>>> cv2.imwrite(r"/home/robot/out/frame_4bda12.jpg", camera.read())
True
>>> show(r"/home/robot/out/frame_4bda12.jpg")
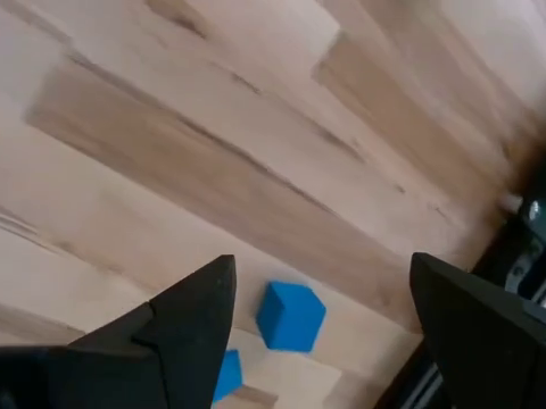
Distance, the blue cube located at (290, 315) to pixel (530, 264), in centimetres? 20.0
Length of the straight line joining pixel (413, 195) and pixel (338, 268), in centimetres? 7.2
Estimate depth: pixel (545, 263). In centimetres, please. 27.4
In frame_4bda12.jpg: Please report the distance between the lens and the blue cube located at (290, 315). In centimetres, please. 21.4
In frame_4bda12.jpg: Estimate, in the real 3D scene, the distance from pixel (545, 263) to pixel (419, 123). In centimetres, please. 15.9
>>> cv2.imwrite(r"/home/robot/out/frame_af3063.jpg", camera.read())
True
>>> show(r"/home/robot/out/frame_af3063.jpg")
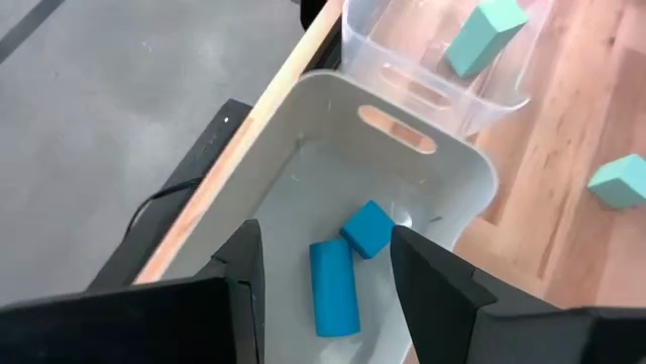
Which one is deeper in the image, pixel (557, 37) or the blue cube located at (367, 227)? pixel (557, 37)
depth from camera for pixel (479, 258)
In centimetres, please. 25.7
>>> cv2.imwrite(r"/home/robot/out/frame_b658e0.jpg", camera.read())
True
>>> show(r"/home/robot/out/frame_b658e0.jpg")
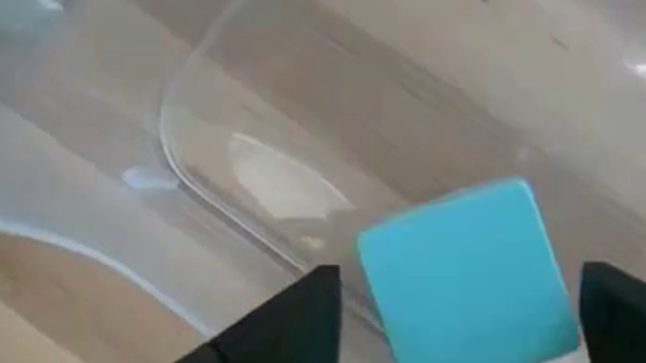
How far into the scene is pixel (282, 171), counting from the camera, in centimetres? 17.2
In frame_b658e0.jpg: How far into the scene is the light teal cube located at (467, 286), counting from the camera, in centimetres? 9.6
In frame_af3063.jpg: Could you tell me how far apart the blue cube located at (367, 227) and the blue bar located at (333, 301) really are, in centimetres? 5.4
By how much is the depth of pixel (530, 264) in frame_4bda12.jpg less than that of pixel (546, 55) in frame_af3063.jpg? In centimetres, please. 4.6
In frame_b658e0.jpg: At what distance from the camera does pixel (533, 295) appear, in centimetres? 9.4
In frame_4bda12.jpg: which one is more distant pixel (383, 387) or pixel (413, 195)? pixel (383, 387)
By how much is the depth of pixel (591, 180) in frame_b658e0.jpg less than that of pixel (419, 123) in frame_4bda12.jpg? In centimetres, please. 7.6
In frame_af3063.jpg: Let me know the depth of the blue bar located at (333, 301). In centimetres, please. 21.3
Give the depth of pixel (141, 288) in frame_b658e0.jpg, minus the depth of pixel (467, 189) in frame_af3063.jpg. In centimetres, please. -3.8
